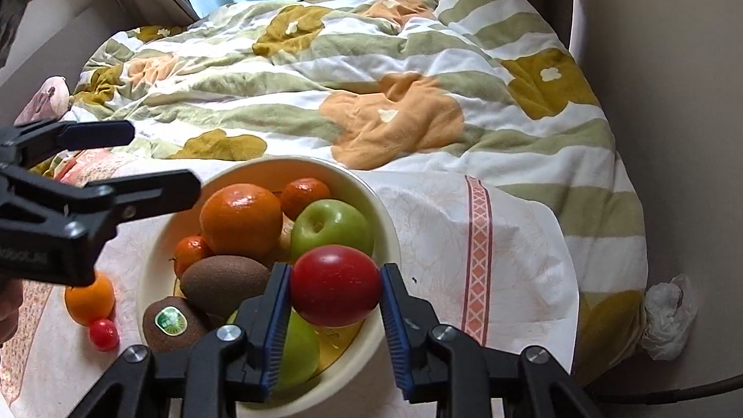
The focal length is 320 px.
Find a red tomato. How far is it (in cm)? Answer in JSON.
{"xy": [334, 282], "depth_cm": 10.3}
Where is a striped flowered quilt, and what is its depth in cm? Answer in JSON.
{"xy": [420, 79], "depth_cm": 60.5}
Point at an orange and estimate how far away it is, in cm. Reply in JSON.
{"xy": [239, 216], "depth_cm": 20.3}
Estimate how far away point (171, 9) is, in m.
1.241
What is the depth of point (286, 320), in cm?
9.9
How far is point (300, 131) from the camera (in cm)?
59.4
